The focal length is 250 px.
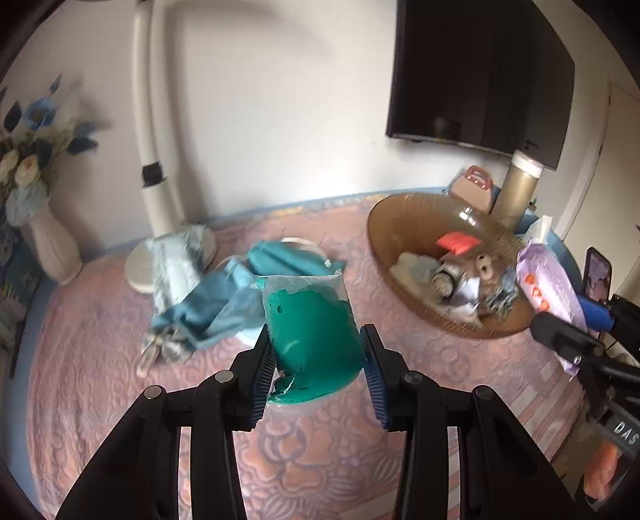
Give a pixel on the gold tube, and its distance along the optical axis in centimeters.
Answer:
(516,192), 34.0 centimeters

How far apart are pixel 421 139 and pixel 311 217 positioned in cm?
23.8

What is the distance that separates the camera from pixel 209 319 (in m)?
0.243

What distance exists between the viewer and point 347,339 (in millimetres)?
101

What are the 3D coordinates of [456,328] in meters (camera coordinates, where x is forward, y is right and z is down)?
(0.193, 0.126, 0.055)

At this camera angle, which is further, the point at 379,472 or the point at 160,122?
the point at 160,122

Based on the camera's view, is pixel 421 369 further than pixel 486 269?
No

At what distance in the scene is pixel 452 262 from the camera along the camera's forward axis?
0.917 feet

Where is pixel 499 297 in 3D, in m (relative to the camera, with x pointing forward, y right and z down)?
(0.234, 0.219, 0.036)

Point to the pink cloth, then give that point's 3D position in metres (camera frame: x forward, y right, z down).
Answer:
[320,448], at (0.171, 0.003, 0.157)

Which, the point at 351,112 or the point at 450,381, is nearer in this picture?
the point at 450,381

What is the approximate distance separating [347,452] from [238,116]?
45.5cm

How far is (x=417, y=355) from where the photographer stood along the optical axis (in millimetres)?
239

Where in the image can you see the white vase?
[52,248]

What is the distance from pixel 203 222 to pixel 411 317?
1.263ft

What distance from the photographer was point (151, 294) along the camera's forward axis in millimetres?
277

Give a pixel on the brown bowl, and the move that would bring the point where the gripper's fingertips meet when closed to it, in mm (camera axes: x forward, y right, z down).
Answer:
(384, 224), offset (193, 92, -93)

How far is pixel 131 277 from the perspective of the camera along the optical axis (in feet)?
0.905

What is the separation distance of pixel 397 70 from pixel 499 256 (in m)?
0.322

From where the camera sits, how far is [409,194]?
0.351 meters

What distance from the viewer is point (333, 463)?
6.34 inches
